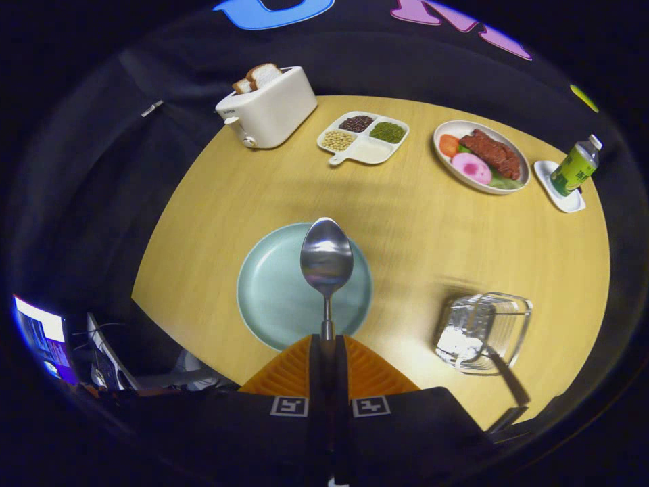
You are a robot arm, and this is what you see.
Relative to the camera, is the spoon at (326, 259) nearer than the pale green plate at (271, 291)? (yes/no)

Yes

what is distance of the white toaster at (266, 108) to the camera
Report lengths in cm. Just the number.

35.1

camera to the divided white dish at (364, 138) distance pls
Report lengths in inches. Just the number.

15.2

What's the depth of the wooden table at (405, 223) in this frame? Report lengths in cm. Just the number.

31.9

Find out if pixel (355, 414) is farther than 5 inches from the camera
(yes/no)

No

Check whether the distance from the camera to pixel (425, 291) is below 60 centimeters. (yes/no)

Yes

